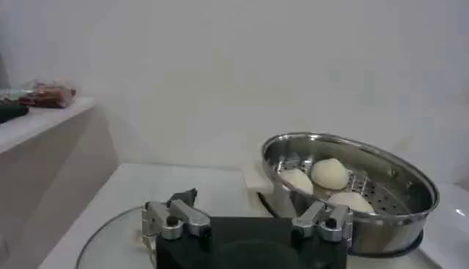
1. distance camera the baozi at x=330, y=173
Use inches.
19.0 in.
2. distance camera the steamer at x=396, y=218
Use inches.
12.0 in.
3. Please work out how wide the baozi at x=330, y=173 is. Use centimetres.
7.2 cm.
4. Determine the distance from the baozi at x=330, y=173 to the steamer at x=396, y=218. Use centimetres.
18.0 cm.
